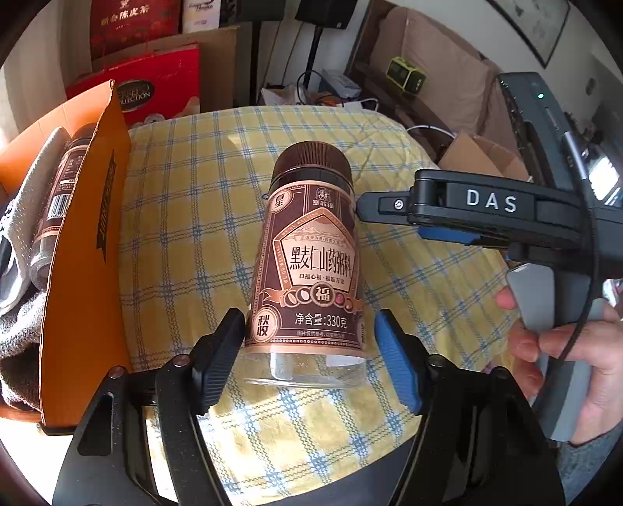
[request] Quick one: depth of point (263, 452), in inches?
[reply] 4.1 inches.
[request] What's the distance from my viewpoint to point (384, 396), in inches?
[reply] 5.3 inches.
[request] How far away from the viewer does point (217, 353) sit, in inches?
[reply] 3.1 inches.
[request] I want to know how far point (387, 205) is from the camera. Use inches.
[reply] 4.9 inches.
[request] what depth is point (379, 377) at
Use inches.
[reply] 5.6 inches.
[request] how far is point (263, 452) from point (217, 353) in real life
Use inches.
[reply] 3.4 inches.
[request] Say the depth of point (396, 420). Use inches.
[reply] 5.0 inches.
[request] Is distance camera to point (374, 440) smaller than 3 inches? True or false?
[reply] False.
